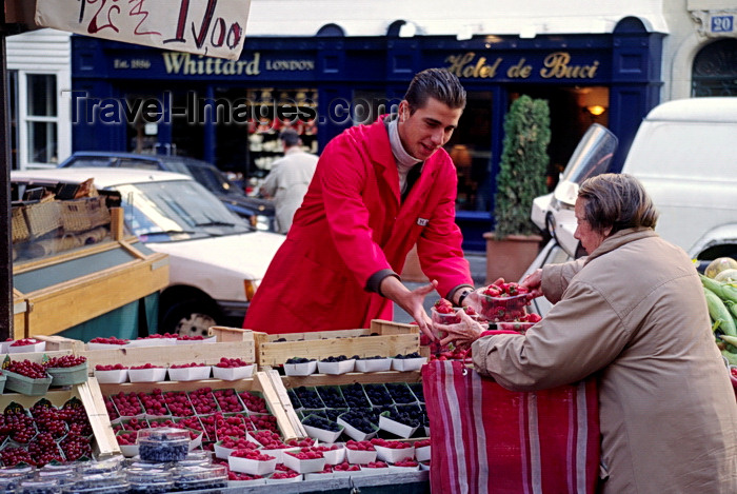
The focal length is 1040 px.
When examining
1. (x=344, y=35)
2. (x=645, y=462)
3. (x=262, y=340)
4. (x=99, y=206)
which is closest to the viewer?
(x=645, y=462)

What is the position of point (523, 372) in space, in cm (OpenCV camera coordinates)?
(52, 42, 346)

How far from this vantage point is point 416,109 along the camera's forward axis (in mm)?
4406

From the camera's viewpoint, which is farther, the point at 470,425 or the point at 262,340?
the point at 262,340

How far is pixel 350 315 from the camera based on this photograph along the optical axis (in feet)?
16.6

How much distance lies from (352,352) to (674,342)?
68.1 inches

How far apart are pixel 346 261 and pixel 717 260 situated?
121 inches

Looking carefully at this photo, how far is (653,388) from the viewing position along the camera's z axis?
3348 millimetres

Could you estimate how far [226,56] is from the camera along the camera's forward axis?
558 centimetres

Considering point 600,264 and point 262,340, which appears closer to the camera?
point 600,264

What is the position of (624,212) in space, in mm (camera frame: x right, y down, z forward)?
(861, -117, 3484)

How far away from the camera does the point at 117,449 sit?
3.76 m

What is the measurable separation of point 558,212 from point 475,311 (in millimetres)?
4945

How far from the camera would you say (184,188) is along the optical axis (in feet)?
35.6

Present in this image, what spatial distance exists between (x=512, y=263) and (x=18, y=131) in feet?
36.8

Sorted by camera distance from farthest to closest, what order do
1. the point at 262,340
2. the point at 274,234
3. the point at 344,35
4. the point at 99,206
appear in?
the point at 344,35
the point at 274,234
the point at 99,206
the point at 262,340

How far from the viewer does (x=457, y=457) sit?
11.8 feet

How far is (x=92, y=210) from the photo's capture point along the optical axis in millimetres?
8344

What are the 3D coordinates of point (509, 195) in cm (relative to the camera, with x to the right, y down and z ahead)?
(188, -69, 1390)

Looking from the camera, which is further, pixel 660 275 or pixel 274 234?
pixel 274 234

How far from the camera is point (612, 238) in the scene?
3.49 meters

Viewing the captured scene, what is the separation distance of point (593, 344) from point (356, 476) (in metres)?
0.96

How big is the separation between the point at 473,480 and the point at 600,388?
55 cm
